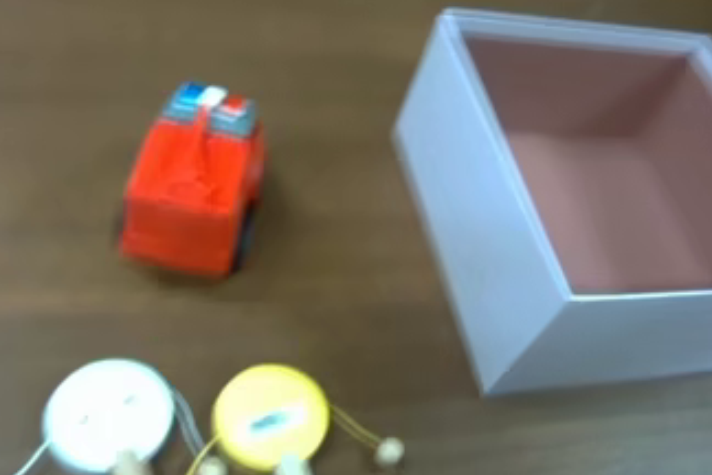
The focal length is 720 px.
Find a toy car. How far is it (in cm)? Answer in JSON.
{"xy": [196, 177], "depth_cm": 30.6}
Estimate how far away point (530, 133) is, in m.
0.488
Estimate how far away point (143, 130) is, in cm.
40.7
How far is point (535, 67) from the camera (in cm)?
43.7
